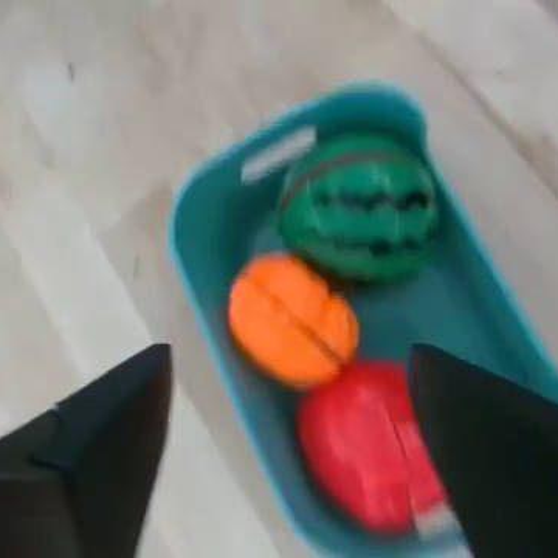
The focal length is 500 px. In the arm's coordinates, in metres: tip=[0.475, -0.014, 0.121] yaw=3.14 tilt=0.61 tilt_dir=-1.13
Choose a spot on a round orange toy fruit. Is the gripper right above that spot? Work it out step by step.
Round orange toy fruit: at (295, 326)
Spot straight below the gripper: (338, 376)
Offset right in the image ≈ -0.013 m
Offset up in the image ≈ 0.017 m
Image right, in the arm's axes = (cos(yaw), sin(yaw)) = (cos(3.14), sin(3.14)) = (-1.000, 0.002)
Image up, in the arm's axes = (-sin(yaw), cos(yaw)) = (-0.002, -1.000)
Move = offset right · image right + offset up · image up = -0.013 · (-1.000, 0.002) + 0.017 · (-0.002, -1.000) = (0.013, -0.017) m
Target = tip + move = (0.475, -0.014) + (0.013, -0.017) = (0.488, -0.031) m
Distance to move = √(0.013² + (-0.017)²) = 0.021 m
Lined up (within 0.02 m)? 0.021 ≥ 0.02, so no
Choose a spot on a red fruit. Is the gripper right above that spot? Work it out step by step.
Red fruit: at (363, 448)
Spot straight below the gripper: (338, 376)
Offset right in the image ≈ 0.008 m
Offset up in the image ≈ -0.025 m
Image right, in the arm's axes = (cos(yaw), sin(yaw)) = (cos(3.14), sin(3.14)) = (-1.000, 0.002)
Image up, in the arm's axes = (-sin(yaw), cos(yaw)) = (-0.002, -1.000)
Move = offset right · image right + offset up · image up = 0.008 · (-1.000, 0.002) + (-0.025) · (-0.002, -1.000) = (-0.008, 0.025) m
Target = tip + move = (0.475, -0.014) + (-0.008, 0.025) = (0.467, 0.011) m
Distance to move = √((-0.008)² + 0.025²) = 0.026 m
Lined up (within 0.02 m)? 0.026 ≥ 0.02, so no
